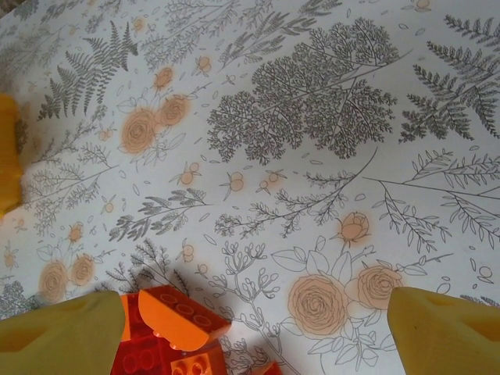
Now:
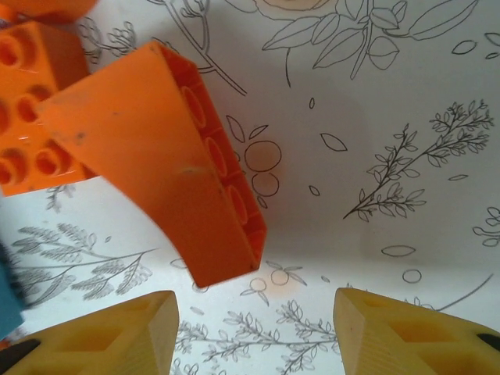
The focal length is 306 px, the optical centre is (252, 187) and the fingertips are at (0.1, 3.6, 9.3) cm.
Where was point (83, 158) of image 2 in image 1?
out of view
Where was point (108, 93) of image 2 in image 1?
out of view
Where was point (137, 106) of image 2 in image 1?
out of view
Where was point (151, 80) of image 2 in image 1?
out of view
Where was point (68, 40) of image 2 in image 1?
[216, 350]
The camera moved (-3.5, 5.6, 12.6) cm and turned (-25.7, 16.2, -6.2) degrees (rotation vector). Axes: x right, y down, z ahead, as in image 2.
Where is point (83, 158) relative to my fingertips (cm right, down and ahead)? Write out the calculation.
Same point in image 1: out of view, so can't triangulate
Depth ≈ 8.1 cm
Right of the camera = (x - centre x) · depth / focal length = (83 - 252) · 8.1 / 306 = -4.5 cm
Down from the camera = (y - centre y) · depth / focal length = (158 - 187) · 8.1 / 306 = -0.8 cm
From the fingertips = (right, down, depth) - fingertips = (-4.5, -0.8, 8.1) - (0.1, 3.6, 9.3) = (-4.6, -4.4, -1.2) cm
Between the fingers? no
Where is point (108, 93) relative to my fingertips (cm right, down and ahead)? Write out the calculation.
Same point in image 1: out of view, so can't triangulate
Depth ≈ 7.6 cm
Right of the camera = (x - centre x) · depth / focal length = (108 - 252) · 7.6 / 306 = -3.6 cm
Down from the camera = (y - centre y) · depth / focal length = (93 - 187) · 7.6 / 306 = -2.3 cm
From the fingertips = (right, down, depth) - fingertips = (-3.6, -2.3, 7.6) - (0.1, 3.6, 9.3) = (-3.7, -5.9, -1.7) cm
Between the fingers? no
